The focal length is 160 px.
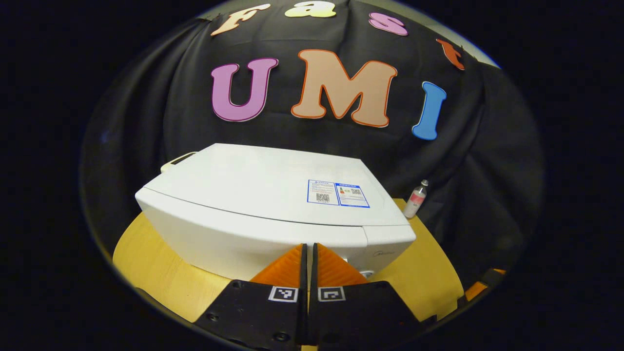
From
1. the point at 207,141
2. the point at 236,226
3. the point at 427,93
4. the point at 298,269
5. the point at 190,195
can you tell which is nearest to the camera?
the point at 298,269

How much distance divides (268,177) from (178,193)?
0.14 m

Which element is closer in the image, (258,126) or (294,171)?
(294,171)

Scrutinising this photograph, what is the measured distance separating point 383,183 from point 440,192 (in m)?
0.38

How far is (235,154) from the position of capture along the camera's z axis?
29.0 cm

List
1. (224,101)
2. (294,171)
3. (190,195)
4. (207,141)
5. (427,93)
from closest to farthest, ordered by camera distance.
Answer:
(190,195) → (294,171) → (427,93) → (224,101) → (207,141)

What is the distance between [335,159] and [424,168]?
1.615ft

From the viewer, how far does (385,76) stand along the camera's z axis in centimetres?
39.6

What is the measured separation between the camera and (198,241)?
5.63 inches

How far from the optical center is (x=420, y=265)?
0.31 m

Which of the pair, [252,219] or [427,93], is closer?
[252,219]

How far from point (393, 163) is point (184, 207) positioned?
2.179ft

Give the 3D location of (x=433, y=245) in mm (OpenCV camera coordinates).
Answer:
(436, 272, 380)

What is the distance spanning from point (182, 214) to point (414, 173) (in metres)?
0.76

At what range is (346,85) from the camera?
431mm

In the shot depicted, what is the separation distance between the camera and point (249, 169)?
0.787 ft

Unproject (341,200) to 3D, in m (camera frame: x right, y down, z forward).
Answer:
(0.039, 0.031, 0.199)

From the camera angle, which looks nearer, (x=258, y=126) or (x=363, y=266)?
(x=363, y=266)

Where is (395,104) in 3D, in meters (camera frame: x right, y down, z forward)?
(0.307, -0.313, 0.451)

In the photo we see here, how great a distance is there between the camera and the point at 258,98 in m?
0.48

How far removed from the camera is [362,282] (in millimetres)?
75

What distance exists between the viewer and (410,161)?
559 millimetres

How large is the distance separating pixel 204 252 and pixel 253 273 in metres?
0.08
